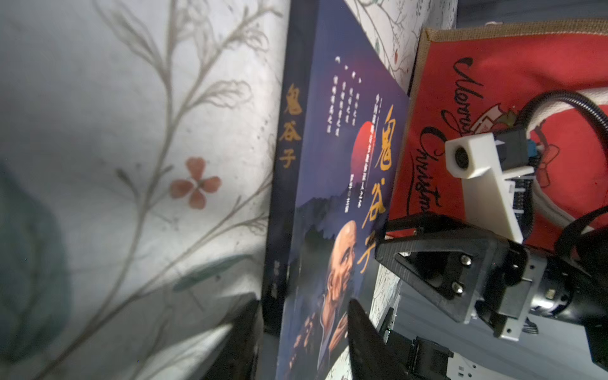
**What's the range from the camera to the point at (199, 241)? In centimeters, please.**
6.5 cm

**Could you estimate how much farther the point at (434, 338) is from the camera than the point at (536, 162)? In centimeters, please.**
53.0 cm

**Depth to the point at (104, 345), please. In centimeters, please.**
5.0 cm

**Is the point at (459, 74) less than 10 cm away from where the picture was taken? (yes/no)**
no

